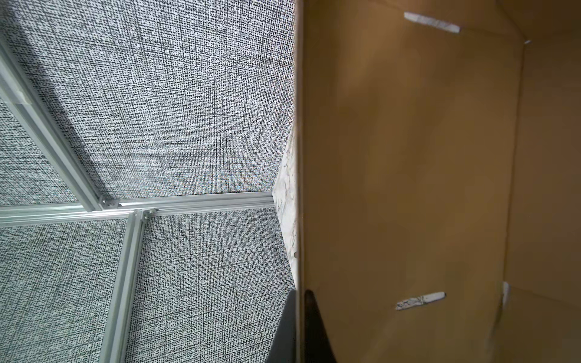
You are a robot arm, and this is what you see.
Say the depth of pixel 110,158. It's 18.6 inches away.
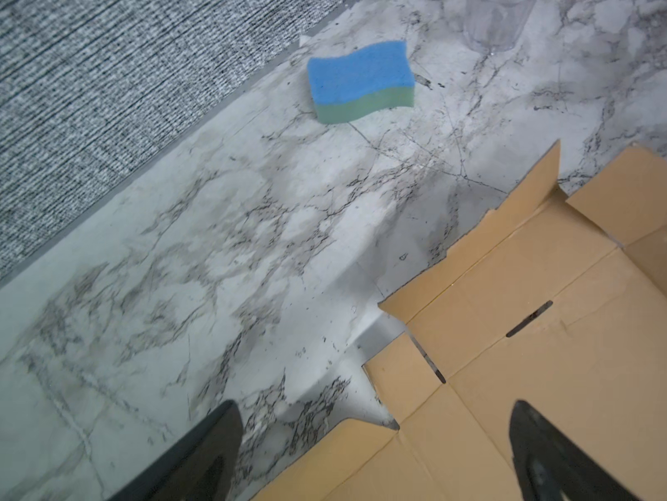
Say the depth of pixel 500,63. It's 11.9 inches away.
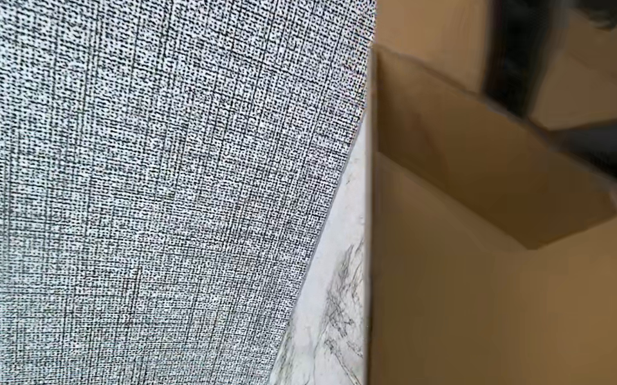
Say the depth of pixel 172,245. It's 19.8 inches away.
